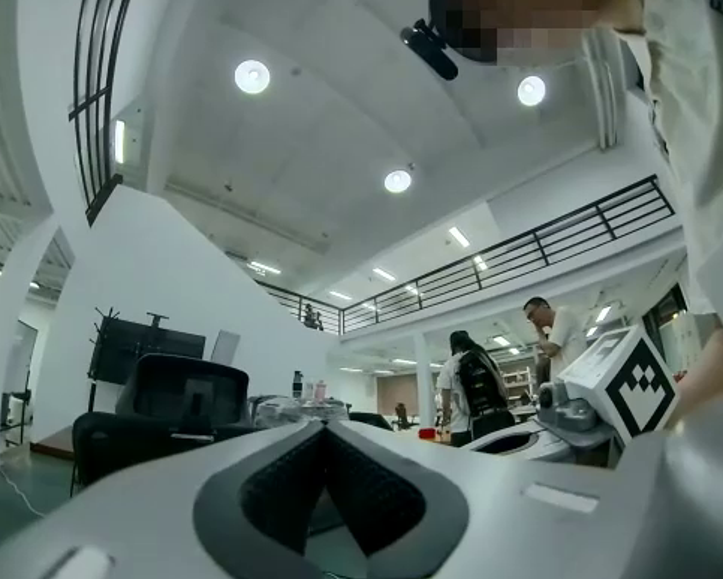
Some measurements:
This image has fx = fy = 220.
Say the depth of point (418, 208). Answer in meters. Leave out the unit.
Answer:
6.35
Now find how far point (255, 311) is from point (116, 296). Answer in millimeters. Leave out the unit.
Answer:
1846
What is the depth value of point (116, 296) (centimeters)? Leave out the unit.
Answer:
164
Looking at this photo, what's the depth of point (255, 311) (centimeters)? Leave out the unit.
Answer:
304
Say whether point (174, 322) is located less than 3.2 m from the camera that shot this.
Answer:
yes
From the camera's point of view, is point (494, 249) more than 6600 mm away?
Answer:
no
